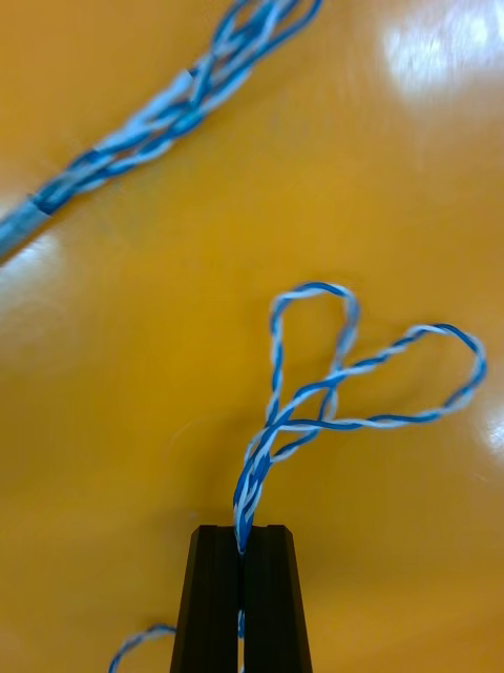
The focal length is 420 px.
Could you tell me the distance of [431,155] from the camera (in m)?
0.09

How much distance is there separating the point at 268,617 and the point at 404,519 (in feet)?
0.18

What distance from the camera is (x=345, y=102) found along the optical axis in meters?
0.08

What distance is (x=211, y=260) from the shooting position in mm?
91

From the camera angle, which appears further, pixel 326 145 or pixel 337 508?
pixel 337 508

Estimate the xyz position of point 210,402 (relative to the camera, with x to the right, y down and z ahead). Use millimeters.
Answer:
(-8, 16, 102)

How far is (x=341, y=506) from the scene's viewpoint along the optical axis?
0.370 feet

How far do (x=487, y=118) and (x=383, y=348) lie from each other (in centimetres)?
5.3

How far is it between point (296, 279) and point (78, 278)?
4.9 centimetres

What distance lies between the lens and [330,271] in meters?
0.09

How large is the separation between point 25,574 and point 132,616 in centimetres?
3.4

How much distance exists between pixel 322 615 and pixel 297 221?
11.7 centimetres

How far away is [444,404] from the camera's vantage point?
10.4 centimetres

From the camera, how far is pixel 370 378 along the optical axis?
10.1cm

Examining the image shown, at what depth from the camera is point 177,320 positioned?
95mm

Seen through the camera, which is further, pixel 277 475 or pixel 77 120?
pixel 277 475

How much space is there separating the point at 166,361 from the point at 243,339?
0.02m

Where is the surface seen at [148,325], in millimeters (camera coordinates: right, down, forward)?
(-22, -2, 95)

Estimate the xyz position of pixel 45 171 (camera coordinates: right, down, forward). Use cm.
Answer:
(-4.0, -3.4, 8.4)

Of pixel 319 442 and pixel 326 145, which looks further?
pixel 319 442

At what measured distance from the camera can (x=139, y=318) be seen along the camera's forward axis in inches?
3.73
